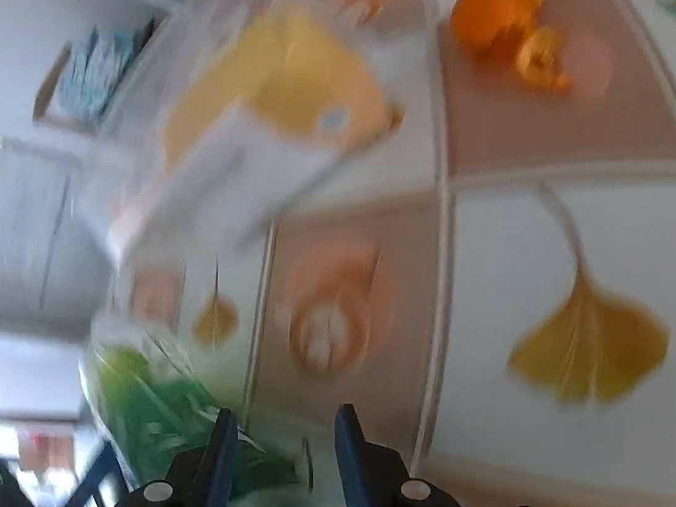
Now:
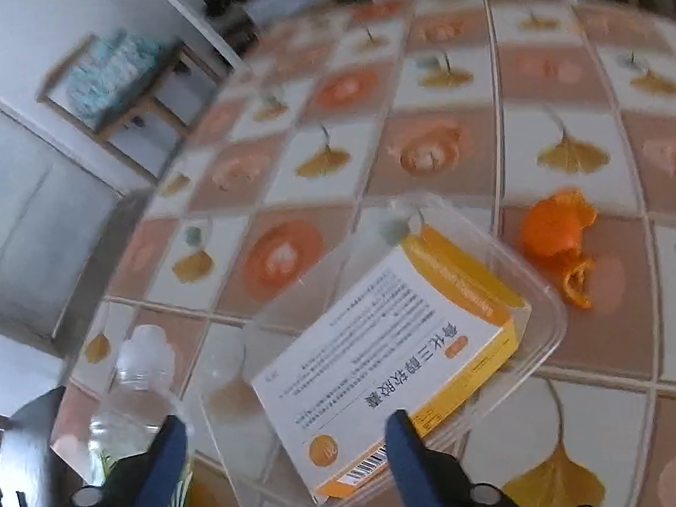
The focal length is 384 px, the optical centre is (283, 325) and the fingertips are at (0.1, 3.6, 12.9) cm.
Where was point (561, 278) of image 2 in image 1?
[514, 64]
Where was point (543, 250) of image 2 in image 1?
[481, 40]
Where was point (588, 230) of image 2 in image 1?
[540, 11]
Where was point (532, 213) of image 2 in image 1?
[458, 9]
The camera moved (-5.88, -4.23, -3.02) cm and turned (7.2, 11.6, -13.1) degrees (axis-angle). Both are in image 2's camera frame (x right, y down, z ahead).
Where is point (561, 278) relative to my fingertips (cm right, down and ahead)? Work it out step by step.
In image 1: (514, 64)
Lens distortion: significant, but it mostly cancels in the depth
Without the rotation = (514, 64) rotated by (-7.2, -11.6, 13.1) degrees = (447, 191)
Parallax in x = 447 - 561 = -114 px
Pixels from centre = 447 - 283 = 164 px
Depth = (focal length * move right - pixels from centre * move ahead) / parallax = (384 * (-5.88) - 164 * (-3.02)) / (-114) = (-2257.92 - (-495.28)) / (-114) = -1762.64 / (-114) = 15.5 cm
Right of the camera ≈ 14.0 cm
Down from the camera ≈ -2.4 cm
From the fingertips = (right, down, depth) - fingertips = (14.0, -2.4, 15.5) - (0.1, 3.6, 12.9) = (13.9, -6.0, 2.6) cm
Would the fingertips close on that exact spot? no
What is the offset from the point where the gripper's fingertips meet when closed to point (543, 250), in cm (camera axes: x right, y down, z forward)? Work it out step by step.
In image 1: (481, 40)
Lens distortion: significant, but it mostly cancels in the depth
Without the rotation = (481, 40) rotated by (-7.2, -11.6, 13.1) degrees = (425, 163)
Parallax in x = 425 - 543 = -118 px
Pixels from centre = 425 - 283 = 142 px
Depth = (focal length * move right - pixels from centre * move ahead) / parallax = (384 * (-5.88) - 142 * (-3.02)) / (-118) = (-2257.92 - (-428.84)) / (-118) = -1829.08 / (-118) = 15.5 cm
Right of the camera ≈ 12.9 cm
Down from the camera ≈ -3.7 cm
From the fingertips = (right, down, depth) - fingertips = (12.9, -3.7, 15.5) - (0.1, 3.6, 12.9) = (12.8, -7.3, 2.6) cm
Would the fingertips close on that exact spot? no
